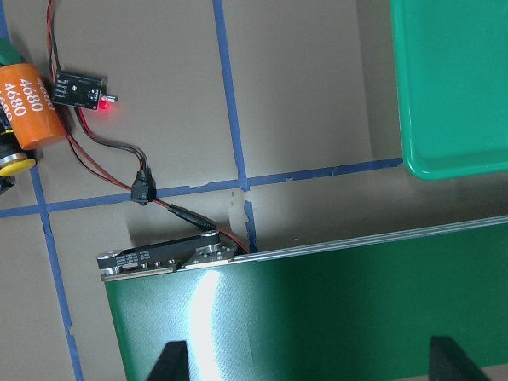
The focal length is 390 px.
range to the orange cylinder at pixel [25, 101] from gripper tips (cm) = 40.7
